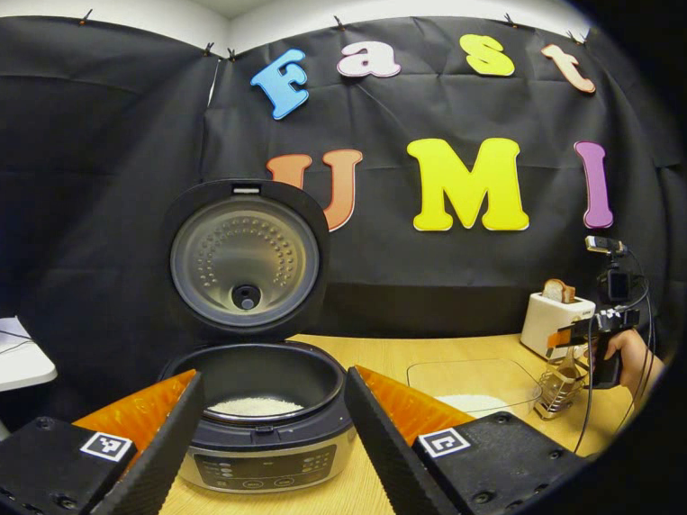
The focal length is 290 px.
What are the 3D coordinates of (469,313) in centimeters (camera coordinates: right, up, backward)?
(35.9, -17.4, -73.5)

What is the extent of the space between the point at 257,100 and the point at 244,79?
0.16 meters

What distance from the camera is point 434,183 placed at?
0.71m

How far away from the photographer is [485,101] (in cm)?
63.5

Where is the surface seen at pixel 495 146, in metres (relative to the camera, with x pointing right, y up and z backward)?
(0.430, 0.326, -0.643)

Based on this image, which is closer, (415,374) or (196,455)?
(196,455)

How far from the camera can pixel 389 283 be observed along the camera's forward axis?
2.506 feet

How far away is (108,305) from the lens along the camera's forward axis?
643mm

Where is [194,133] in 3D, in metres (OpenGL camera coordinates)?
(-0.531, 0.536, -0.869)

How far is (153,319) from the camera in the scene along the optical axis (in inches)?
30.42

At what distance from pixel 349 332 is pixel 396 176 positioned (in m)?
0.52

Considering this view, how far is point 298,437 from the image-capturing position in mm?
176

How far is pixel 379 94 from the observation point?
0.74 m

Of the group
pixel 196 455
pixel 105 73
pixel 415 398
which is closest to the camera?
pixel 415 398

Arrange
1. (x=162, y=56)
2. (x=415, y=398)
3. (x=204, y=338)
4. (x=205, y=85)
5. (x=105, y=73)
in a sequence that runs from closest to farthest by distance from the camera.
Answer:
(x=415, y=398) < (x=204, y=338) < (x=105, y=73) < (x=162, y=56) < (x=205, y=85)

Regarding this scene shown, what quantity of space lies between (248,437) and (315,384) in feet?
0.51

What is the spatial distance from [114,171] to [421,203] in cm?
92.3

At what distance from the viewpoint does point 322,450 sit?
0.596 ft

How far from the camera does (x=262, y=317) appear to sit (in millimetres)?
358

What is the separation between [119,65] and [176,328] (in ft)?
3.60

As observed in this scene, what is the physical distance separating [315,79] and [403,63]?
0.31m

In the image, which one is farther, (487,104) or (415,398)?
(487,104)
